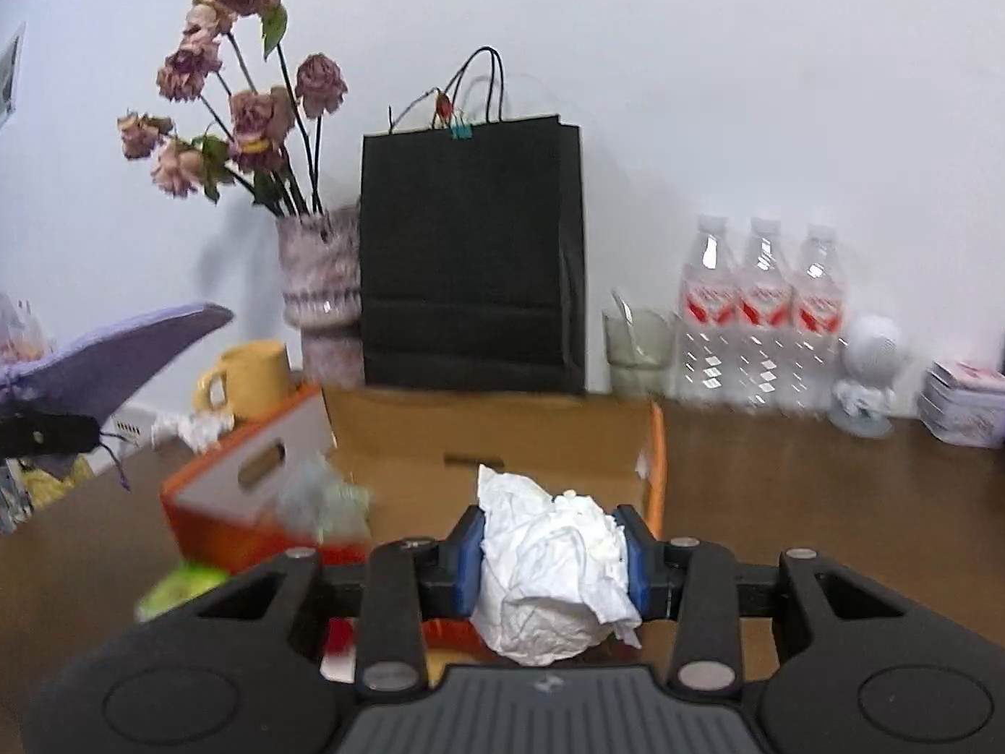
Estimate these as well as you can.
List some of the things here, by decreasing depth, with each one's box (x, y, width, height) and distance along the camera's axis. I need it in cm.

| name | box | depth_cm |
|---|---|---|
| flower vase | [277, 205, 87, 183] | 60.7 |
| clear drinking glass | [603, 307, 72, 91] | 60.2 |
| yellow mug | [193, 340, 101, 80] | 58.4 |
| clear plastic water bottle | [675, 216, 62, 188] | 56.4 |
| black paper bag | [360, 116, 226, 277] | 55.9 |
| clear plastic water bottle | [735, 218, 57, 192] | 54.4 |
| clear plastic water bottle | [780, 226, 65, 188] | 52.9 |
| orange cardboard box | [161, 385, 505, 188] | 50.4 |
| pink dried flower | [117, 112, 57, 48] | 50.3 |
| pink dried flower | [151, 138, 54, 60] | 48.5 |
| pink dried flower | [295, 53, 53, 66] | 47.0 |
| pink dried flower | [230, 85, 65, 86] | 46.7 |
| pink dried flower | [157, 30, 65, 70] | 46.7 |

